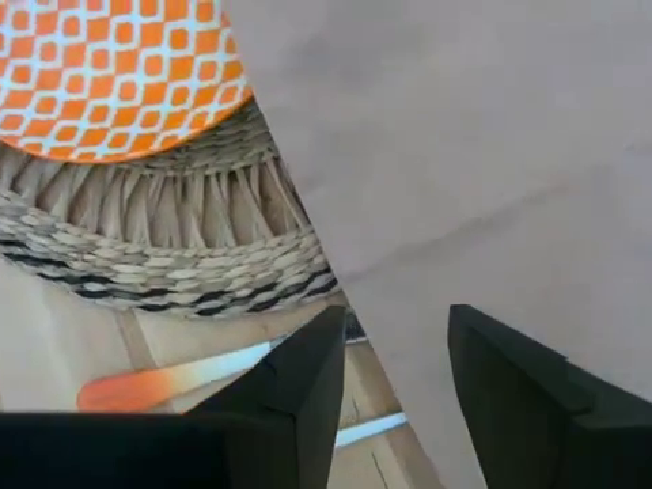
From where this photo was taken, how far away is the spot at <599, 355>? Approx. 17.5 cm
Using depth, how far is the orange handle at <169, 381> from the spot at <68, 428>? Approx. 18.9 cm
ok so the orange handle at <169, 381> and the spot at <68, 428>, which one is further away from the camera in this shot The orange handle at <169, 381>
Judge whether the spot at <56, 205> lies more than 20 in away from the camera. No
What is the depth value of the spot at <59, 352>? Approx. 22.4 cm
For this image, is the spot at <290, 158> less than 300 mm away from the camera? Yes
